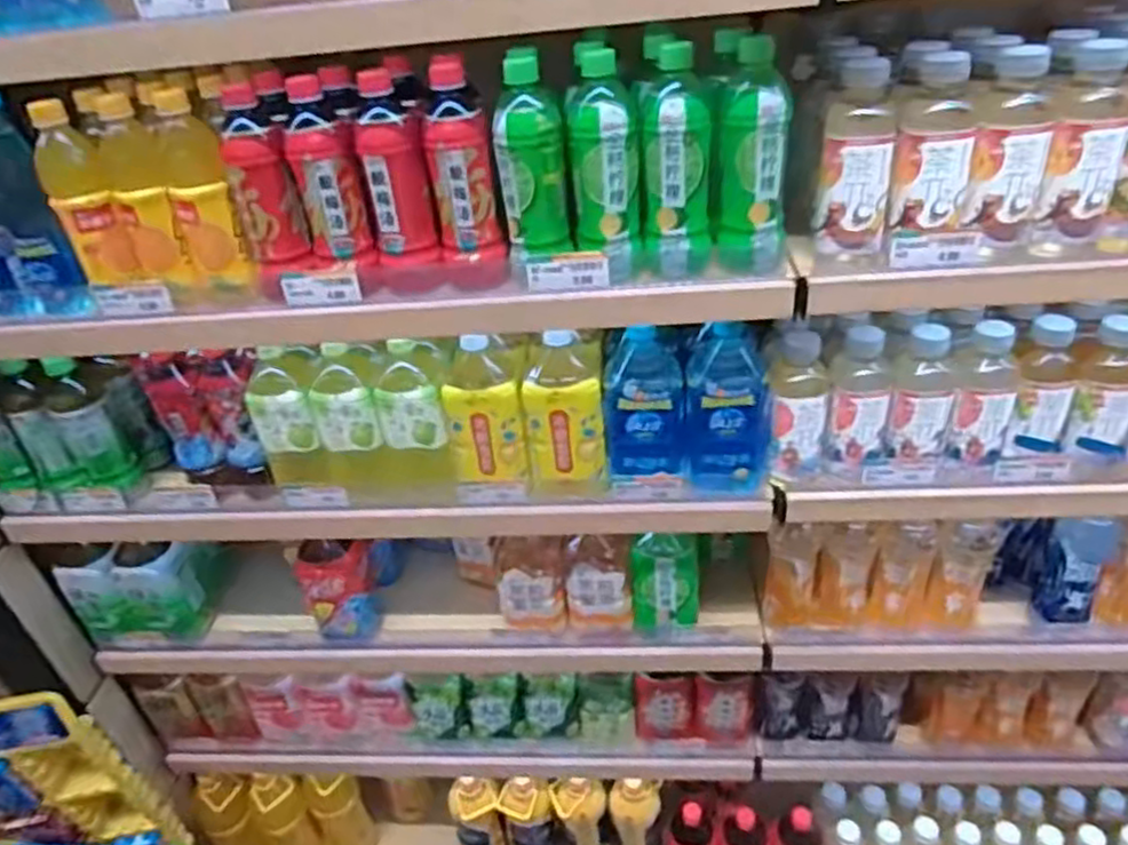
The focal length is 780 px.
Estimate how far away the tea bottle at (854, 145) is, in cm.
73.4
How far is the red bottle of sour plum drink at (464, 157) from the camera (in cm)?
76.8
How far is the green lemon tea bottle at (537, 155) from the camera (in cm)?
74.8
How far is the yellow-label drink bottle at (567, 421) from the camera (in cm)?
90.7
